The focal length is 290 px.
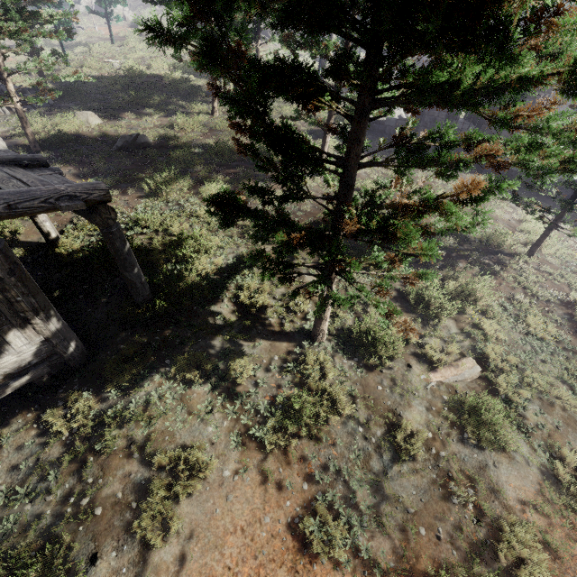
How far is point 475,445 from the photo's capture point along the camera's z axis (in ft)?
20.5

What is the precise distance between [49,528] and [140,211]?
9.83 meters

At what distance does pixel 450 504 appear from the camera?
5.43m

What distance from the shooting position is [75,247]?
30.9 ft

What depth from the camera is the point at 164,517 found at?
471 cm

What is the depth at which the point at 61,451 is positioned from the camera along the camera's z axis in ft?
18.0

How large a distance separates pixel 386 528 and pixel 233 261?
772cm

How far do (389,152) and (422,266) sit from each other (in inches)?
428

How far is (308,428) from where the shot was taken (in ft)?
20.5

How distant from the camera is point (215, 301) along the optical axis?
27.4 feet

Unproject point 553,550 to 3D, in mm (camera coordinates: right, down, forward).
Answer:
(4643, 4596, 5062)

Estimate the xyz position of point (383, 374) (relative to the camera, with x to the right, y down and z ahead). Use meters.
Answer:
(2.40, 2.17, 7.28)

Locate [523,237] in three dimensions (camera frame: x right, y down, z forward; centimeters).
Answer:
(1071, -232, 1316)

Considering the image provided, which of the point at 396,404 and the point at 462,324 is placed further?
the point at 462,324

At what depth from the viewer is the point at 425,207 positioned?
3.25m

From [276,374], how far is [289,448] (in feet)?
5.38

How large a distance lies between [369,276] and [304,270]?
225 centimetres

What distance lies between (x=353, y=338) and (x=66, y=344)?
6832 millimetres

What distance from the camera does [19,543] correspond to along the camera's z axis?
179 inches

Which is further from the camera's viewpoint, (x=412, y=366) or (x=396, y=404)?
(x=412, y=366)

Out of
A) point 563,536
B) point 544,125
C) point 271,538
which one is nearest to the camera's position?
point 544,125

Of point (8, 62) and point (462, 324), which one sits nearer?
point (462, 324)

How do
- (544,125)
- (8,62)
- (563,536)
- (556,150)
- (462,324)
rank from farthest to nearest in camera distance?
1. (8,62)
2. (462,324)
3. (563,536)
4. (556,150)
5. (544,125)
